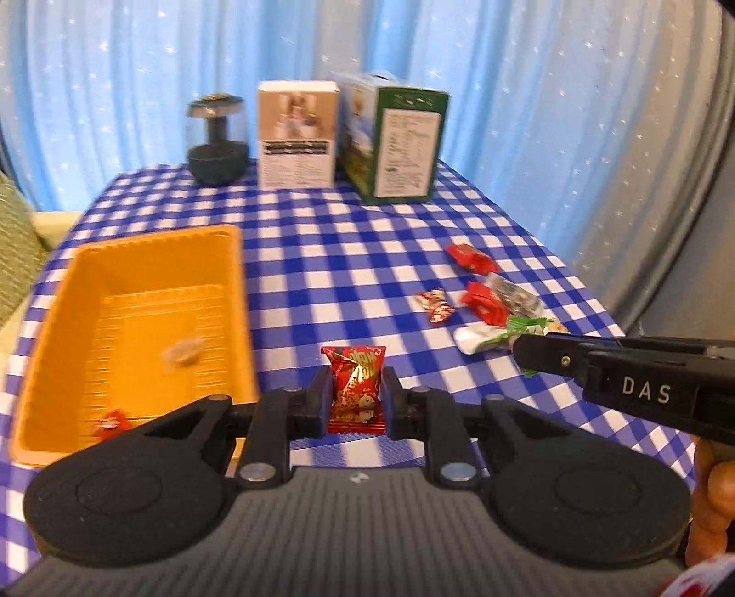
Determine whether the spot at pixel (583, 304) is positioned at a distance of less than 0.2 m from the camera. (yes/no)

No

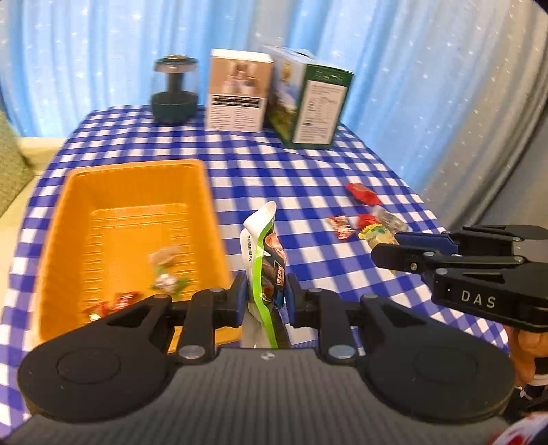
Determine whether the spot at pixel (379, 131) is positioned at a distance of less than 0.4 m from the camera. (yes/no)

No

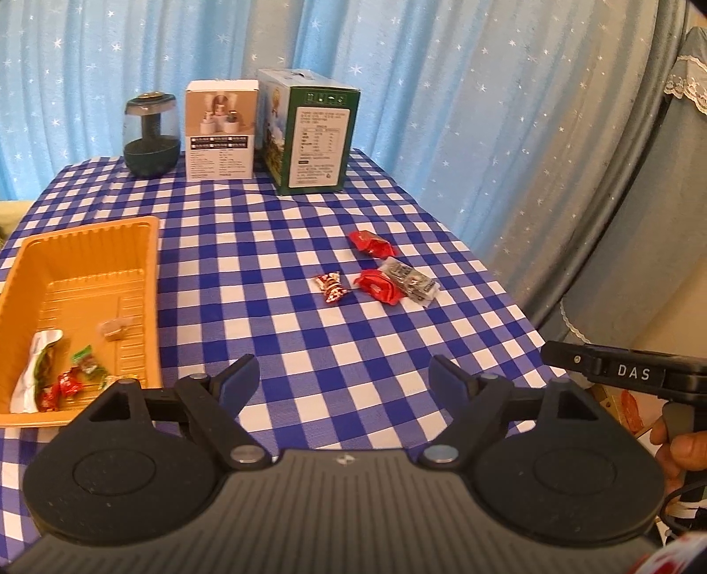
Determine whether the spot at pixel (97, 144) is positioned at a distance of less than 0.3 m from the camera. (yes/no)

No

